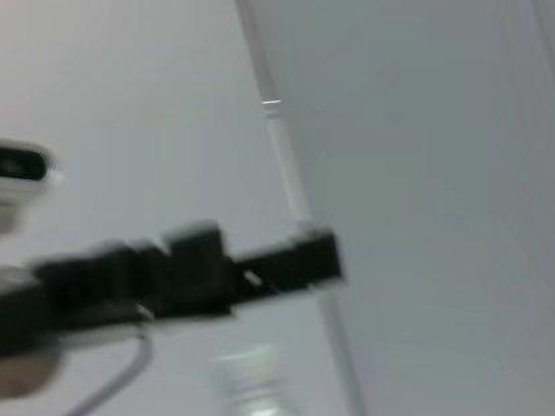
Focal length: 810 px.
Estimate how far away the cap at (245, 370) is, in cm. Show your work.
True size ≈ 3.2 cm
Edge pixels: (217, 379), (278, 361)
Size in pixels = √((278 - 217)² + (379 - 361)²) = 64 px
Depth = focal length × true size / size in pixels = 810 × 3.2 / 64 = 40.5 cm
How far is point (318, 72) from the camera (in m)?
0.864
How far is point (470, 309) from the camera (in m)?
0.743
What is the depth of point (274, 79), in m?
0.937
